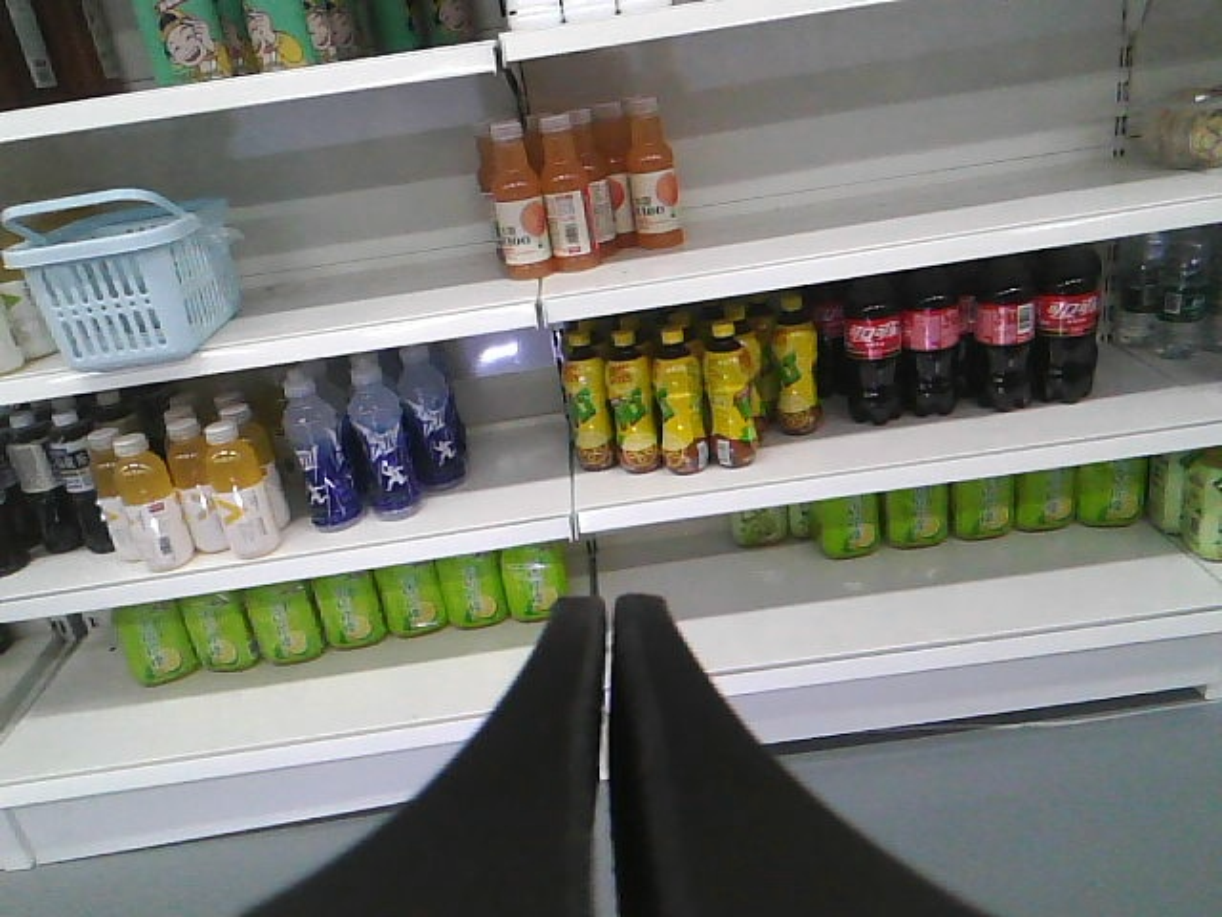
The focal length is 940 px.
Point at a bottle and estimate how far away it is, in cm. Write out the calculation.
Pixel: (652, 157)
Edges: (630, 175), (675, 169)
Size in the image = √((675 − 630)² + (175 − 169)²) = 45 px
Physical size ≈ 6.2 cm
Depth = focal length × physical size / size in the image = 940 × 6.2 / 45 = 129.5 cm
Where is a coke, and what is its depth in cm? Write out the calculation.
Pixel: (1066, 304)
Edges: (1038, 323), (1095, 325)
Size in the image = √((1095 − 1038)² + (325 − 323)²) = 57 px
Physical size ≈ 7.4 cm
Depth = focal length × physical size / size in the image = 940 × 7.4 / 57 = 122.0 cm
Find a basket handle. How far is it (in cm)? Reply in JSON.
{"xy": [121, 195], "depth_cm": 104.6}
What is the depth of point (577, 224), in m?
1.231
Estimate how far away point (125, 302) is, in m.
1.085
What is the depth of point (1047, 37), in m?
1.374
